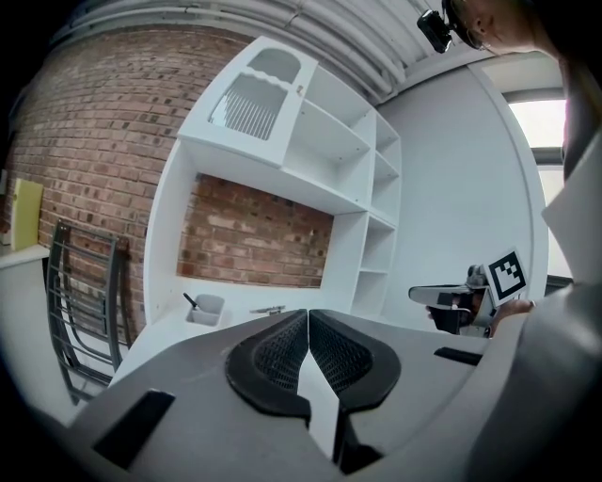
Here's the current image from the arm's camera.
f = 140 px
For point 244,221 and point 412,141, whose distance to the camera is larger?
point 412,141
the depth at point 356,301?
83.0 cm
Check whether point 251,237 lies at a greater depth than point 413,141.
no
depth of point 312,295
73.5 cm
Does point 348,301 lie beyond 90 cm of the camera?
no
